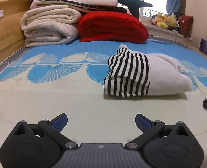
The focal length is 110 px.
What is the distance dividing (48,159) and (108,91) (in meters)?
0.250

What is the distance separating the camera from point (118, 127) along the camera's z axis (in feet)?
0.744

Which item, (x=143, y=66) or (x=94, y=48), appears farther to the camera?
(x=94, y=48)

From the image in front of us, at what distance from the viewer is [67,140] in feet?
0.206

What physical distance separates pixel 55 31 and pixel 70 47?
0.769 feet

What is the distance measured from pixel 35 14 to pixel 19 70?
637 millimetres

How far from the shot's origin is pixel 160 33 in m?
1.158

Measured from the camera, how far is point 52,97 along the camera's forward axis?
0.299m

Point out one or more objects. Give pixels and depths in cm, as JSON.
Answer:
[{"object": "blue-and-cream patterned bedspread", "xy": [62, 96], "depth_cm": 30.5}]

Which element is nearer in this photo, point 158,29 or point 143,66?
point 143,66

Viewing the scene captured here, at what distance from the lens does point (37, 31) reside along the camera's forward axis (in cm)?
72.3

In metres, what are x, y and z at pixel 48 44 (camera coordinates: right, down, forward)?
(-0.478, -0.347, 0.774)

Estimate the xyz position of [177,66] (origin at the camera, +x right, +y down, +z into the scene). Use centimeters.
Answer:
(28.8, -7.1, 32.7)

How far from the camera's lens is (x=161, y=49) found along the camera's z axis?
739 mm

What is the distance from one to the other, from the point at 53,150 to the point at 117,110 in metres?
0.231

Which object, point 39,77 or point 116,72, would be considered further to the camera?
point 39,77

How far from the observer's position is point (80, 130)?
21.9 cm

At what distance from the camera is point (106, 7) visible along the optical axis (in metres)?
0.729
